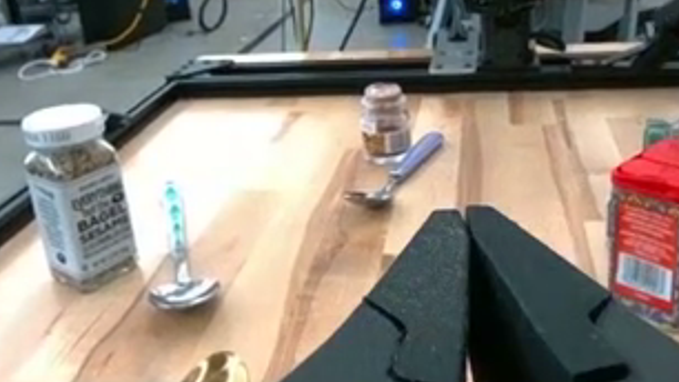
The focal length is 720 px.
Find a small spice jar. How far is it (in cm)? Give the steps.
Position in the image: (69, 163)
Opposite edges: (55, 108), (103, 284)
Apparent size = √((103 - 55)² + (284 - 108)²) = 182 px
True size ≈ 11.4 cm
Depth = focal length · true size / apparent size = 720 · 11.4 / 182 = 45.1 cm
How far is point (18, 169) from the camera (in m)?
2.842
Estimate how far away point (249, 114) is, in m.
0.736
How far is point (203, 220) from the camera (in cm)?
52.5
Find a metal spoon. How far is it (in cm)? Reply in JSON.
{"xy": [376, 200], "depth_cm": 52.0}
